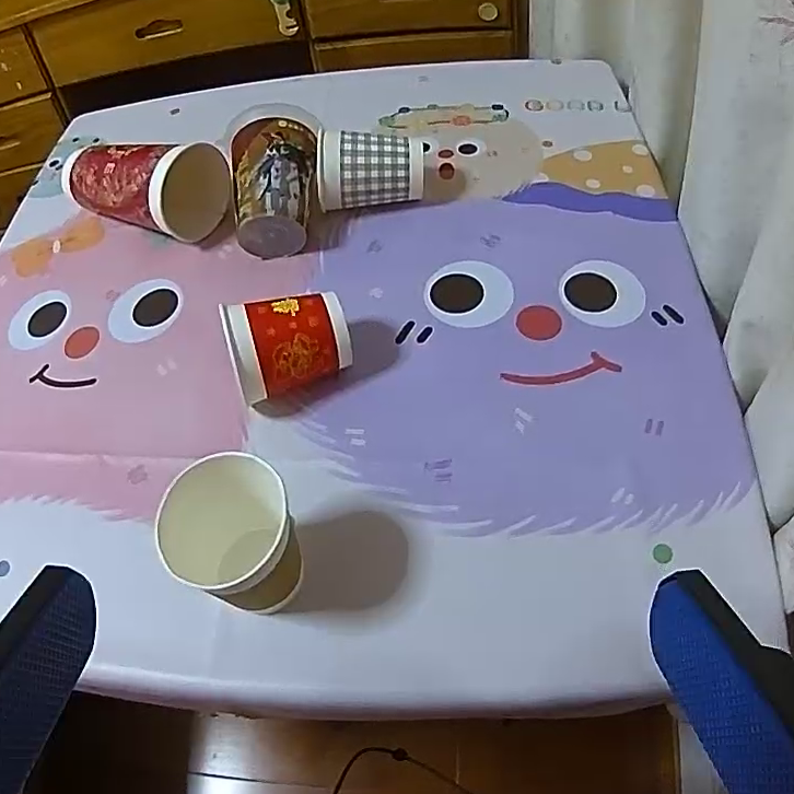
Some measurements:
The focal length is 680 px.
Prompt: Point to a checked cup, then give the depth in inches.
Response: 373,168, 23 inches

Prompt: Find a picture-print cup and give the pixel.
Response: 275,179

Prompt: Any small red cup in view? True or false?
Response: True.

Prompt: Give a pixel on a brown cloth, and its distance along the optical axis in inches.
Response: I can't see the brown cloth here.

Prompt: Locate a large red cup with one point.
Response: 149,185

